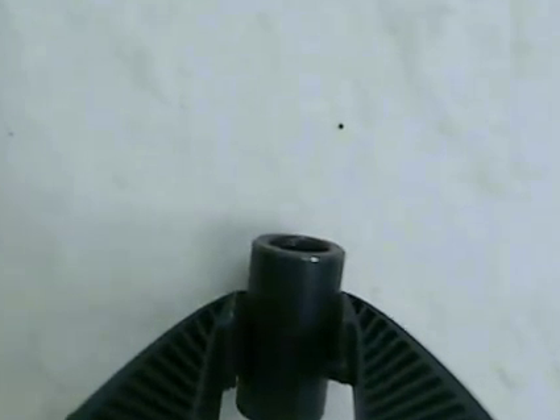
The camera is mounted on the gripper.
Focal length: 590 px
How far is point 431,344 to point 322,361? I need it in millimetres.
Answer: 28 mm or so.
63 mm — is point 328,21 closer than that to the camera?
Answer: No
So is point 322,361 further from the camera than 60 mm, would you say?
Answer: Yes
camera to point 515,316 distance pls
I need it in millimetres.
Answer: The depth is 130 mm.
